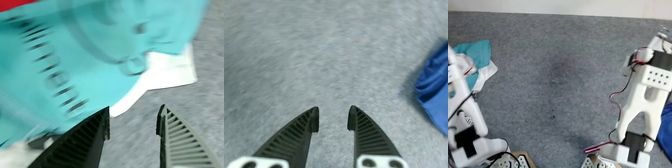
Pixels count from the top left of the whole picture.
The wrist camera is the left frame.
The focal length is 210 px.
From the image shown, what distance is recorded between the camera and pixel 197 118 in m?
0.232

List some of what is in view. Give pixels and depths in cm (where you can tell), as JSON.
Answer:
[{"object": "teal shirt", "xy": [66, 55]}, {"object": "white shirt", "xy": [170, 70], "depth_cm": 21.9}]

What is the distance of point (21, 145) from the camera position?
0.196 metres

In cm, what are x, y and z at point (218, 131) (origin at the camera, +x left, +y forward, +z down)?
(-11.9, 23.1, 5.3)

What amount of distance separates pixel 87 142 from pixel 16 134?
0.373 ft

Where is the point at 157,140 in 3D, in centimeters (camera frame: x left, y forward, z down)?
(-4.9, 22.6, 6.1)

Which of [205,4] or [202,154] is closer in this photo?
[202,154]

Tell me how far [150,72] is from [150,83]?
0.038 ft

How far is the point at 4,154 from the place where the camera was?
7.71 inches

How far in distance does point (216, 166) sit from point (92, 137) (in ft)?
0.188

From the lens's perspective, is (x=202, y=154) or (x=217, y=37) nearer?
(x=202, y=154)

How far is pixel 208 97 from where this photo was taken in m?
0.231

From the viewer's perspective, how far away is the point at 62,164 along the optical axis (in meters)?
0.085

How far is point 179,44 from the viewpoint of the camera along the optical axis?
213 millimetres

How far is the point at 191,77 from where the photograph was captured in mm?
226

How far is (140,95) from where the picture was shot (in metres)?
0.222

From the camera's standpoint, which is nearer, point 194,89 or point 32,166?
point 32,166

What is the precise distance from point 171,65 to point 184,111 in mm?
55
